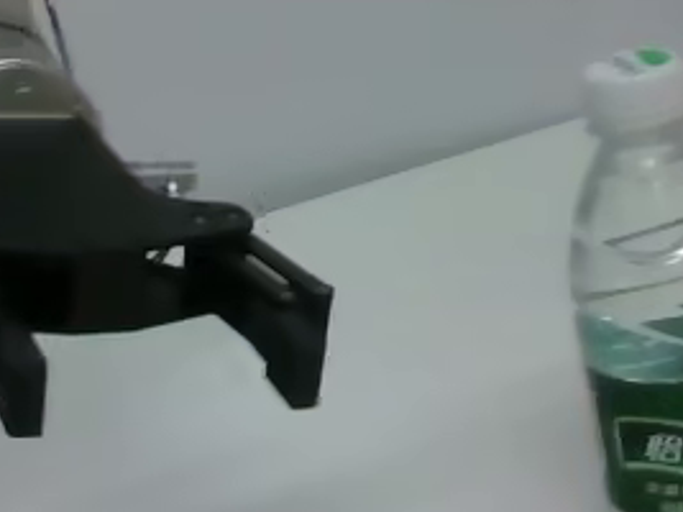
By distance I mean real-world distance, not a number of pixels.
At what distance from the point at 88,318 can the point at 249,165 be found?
530 millimetres

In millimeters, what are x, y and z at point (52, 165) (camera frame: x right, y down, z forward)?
(-82, -26, 438)

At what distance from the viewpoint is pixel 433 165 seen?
96.5 centimetres

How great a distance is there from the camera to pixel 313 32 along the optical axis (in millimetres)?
928

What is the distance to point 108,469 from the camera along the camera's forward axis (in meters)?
0.680

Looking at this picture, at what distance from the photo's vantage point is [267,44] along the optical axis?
0.922 meters

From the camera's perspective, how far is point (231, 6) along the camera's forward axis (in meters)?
0.908

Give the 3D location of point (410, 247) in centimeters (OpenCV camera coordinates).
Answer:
(3.8, -0.5, 84.8)

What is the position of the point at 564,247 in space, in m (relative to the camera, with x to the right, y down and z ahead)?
(0.115, -0.005, 0.809)

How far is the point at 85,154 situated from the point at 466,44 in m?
0.546

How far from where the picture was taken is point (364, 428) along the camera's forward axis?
2.192 feet

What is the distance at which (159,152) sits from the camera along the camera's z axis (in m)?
0.926

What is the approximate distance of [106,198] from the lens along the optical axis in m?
0.432

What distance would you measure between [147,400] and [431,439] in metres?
0.155

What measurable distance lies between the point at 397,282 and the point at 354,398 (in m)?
0.123

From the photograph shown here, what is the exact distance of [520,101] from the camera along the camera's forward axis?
3.224 ft
